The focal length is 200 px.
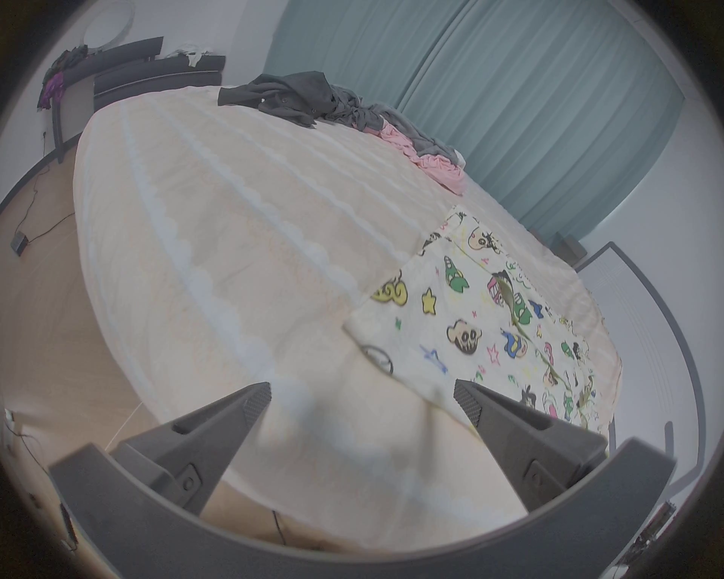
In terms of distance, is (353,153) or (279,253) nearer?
(279,253)

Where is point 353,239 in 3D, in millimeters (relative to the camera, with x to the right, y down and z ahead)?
(-6, -46, 174)

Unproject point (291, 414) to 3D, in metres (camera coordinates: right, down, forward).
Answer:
(-0.034, 0.062, 0.084)

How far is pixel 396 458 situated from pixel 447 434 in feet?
0.140

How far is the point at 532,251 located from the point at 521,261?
0.248 metres

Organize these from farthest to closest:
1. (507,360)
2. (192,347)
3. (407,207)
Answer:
(407,207) > (507,360) > (192,347)

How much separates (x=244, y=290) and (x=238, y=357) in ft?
0.132

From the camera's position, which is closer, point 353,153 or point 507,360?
point 507,360

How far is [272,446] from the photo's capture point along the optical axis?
0.073m

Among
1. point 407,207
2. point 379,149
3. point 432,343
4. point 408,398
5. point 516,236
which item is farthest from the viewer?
point 516,236

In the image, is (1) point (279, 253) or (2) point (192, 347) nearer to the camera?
(2) point (192, 347)

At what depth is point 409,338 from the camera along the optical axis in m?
0.134

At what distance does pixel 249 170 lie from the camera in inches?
6.64

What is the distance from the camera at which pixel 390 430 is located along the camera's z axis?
0.097 meters

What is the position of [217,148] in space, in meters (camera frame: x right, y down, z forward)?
(-0.172, -0.169, 0.169)

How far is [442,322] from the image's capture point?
0.151 metres

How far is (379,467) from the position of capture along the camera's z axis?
0.083 m

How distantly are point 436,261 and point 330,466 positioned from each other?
0.604ft

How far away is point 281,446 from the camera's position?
74 millimetres

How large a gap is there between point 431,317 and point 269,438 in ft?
0.441

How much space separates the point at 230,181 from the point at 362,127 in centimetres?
50.5

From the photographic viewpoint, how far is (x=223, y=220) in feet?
0.407

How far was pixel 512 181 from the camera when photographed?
1073 mm
